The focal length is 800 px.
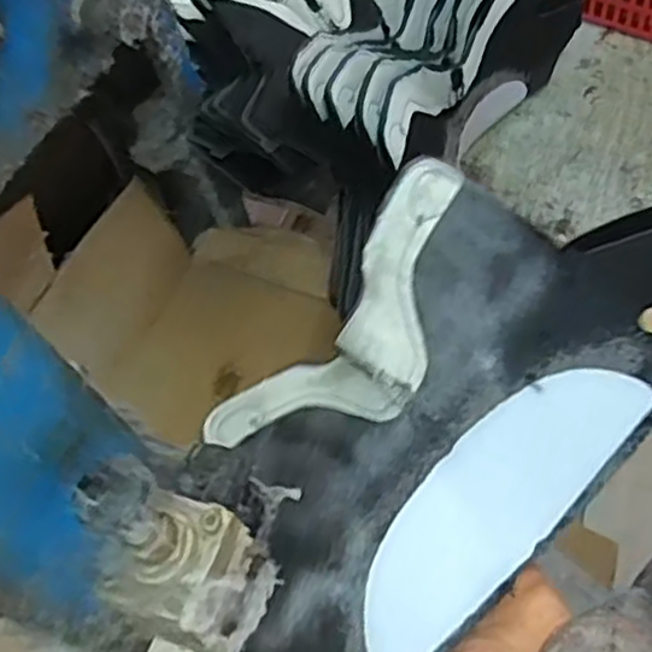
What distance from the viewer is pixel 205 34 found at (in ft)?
2.135

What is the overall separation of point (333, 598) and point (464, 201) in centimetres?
22.0

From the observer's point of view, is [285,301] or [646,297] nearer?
[646,297]

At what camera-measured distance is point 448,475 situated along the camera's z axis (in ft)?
1.486

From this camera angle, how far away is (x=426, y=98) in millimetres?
586

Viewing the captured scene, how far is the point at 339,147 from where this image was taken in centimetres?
56.2

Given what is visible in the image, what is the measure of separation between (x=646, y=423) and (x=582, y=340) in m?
0.053

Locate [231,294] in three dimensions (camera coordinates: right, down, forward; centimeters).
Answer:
(-8.5, -3.4, 77.5)

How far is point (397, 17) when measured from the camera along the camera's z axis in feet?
2.089

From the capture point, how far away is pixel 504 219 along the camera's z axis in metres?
0.442

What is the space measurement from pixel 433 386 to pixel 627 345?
111 mm

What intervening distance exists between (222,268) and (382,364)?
1.131 ft

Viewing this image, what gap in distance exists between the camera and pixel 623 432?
0.425 m

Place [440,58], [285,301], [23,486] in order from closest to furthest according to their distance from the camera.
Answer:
1. [23,486]
2. [440,58]
3. [285,301]

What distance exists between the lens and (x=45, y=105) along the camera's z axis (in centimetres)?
47.8

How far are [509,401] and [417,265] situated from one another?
0.300 feet

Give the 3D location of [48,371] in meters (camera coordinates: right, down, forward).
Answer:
(-0.071, 0.010, 0.229)

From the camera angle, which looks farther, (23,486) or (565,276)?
(565,276)

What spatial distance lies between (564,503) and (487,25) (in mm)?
353

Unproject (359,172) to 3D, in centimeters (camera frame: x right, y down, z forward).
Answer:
(2.5, -11.2, 57.1)

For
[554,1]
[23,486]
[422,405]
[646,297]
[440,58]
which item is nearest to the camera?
[23,486]

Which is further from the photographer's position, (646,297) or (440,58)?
(440,58)

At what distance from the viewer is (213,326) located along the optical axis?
766 millimetres
